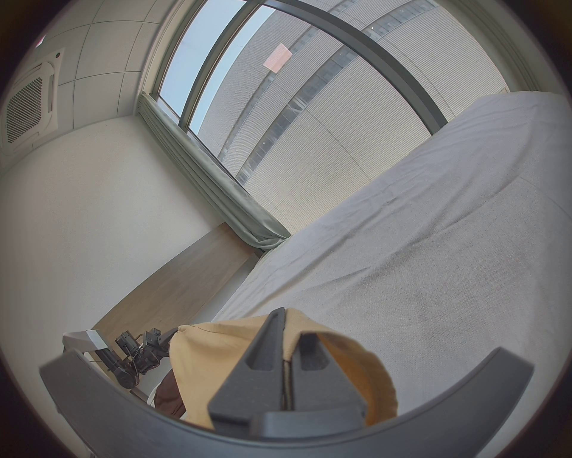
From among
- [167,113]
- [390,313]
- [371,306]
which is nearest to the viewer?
[390,313]

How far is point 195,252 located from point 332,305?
1097mm

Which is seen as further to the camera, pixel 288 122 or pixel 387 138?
pixel 288 122

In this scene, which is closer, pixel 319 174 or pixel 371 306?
pixel 371 306

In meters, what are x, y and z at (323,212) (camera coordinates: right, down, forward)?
(0.283, -0.129, 1.148)

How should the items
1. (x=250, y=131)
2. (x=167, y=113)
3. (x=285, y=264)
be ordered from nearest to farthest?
(x=285, y=264)
(x=250, y=131)
(x=167, y=113)

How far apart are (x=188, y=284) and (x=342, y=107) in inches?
59.80

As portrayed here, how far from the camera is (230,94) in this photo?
0.968 meters

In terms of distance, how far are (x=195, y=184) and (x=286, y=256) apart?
110.4 cm

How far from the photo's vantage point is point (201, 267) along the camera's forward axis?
3.385 ft

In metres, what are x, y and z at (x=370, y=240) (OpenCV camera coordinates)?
(0.215, 0.029, 0.366)

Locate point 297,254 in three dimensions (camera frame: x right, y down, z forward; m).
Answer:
(0.054, 0.120, 0.732)

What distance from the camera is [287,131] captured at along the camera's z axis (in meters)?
0.971

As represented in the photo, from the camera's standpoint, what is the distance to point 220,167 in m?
1.283

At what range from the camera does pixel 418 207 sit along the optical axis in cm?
29.9

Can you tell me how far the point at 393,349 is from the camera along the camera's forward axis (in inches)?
5.22

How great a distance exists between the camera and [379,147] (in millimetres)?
794

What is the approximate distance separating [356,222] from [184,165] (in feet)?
4.934

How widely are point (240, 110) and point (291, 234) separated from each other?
1112 millimetres

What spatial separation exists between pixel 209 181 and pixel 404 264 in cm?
141.2

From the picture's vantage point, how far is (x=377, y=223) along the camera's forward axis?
0.403 m

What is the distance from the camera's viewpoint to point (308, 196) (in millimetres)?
1139

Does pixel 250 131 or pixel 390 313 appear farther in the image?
pixel 250 131
